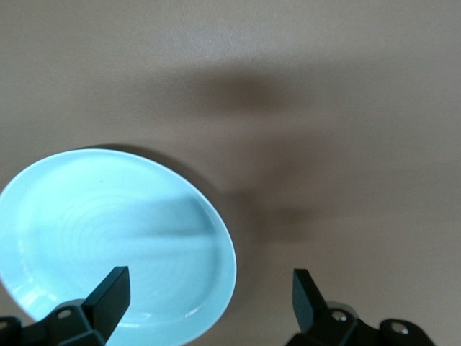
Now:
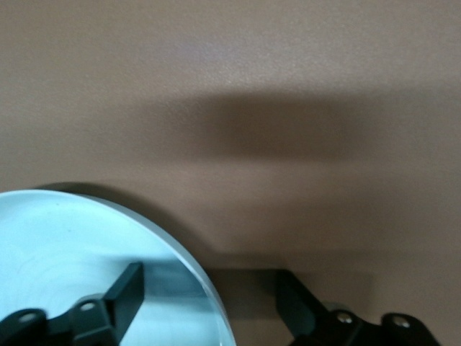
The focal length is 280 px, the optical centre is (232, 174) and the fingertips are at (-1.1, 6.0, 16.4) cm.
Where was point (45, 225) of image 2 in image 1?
[82, 179]
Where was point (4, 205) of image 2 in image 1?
[49, 166]
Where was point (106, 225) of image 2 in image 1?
[132, 174]
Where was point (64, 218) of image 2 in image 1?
[96, 171]
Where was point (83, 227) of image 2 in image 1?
[113, 177]
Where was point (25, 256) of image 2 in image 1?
[67, 205]
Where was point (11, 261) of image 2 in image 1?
[56, 210]
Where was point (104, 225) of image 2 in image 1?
[129, 175]
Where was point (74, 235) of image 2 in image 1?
[105, 184]
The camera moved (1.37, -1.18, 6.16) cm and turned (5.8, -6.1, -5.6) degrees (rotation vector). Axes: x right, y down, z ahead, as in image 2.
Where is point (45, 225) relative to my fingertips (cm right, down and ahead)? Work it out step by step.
In image 1: (82, 179)
Lens distortion: small
Without the rotation = (82, 179) rotated by (-5.8, 6.1, 5.6) degrees = (117, 194)
Parallax in x = 117 - 45 = 72 px
Pixels from centre = 117 - 232 = -115 px
Depth = (focal length * move right - pixels from centre * move ahead) / parallax = (280 * 1.37 - (-115) * 6.16) / 72 = (383.6 - (-708.4)) / 72 = 1092 / 72 = 15.2 cm
Right of the camera = (x - centre x) * depth / focal length = (45 - 232) * 15.2 / 280 = -10.2 cm
Down from the camera = (y - centre y) * depth / focal length = (225 - 174) * 15.2 / 280 = 2.8 cm
From the fingertips = (right, down, depth) - fingertips = (-10.2, 2.8, 15.2) - (-1.1, 6.0, 16.4) = (-9.1, -3.2, -1.2) cm
Between the fingers? no
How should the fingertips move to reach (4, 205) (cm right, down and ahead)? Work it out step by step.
In image 1: (49, 166)
Lens distortion: small
Without the rotation = (49, 166) rotated by (-5.8, 6.1, 5.6) degrees = (89, 179)
Parallax in x = 89 - 4 = 85 px
Pixels from centre = 89 - 232 = -143 px
Depth = (focal length * move right - pixels from centre * move ahead) / parallax = (280 * 1.37 - (-143) * 6.16) / 85 = (383.6 - (-880.88)) / 85 = 1264.48 / 85 = 14.9 cm
Right of the camera ~ -12.3 cm
Down from the camera ~ 1.7 cm
From the fingertips = (right, down, depth) - fingertips = (-12.3, 1.7, 14.9) - (-1.1, 6.0, 16.4) = (-11.2, -4.3, -1.5) cm
Between the fingers? no
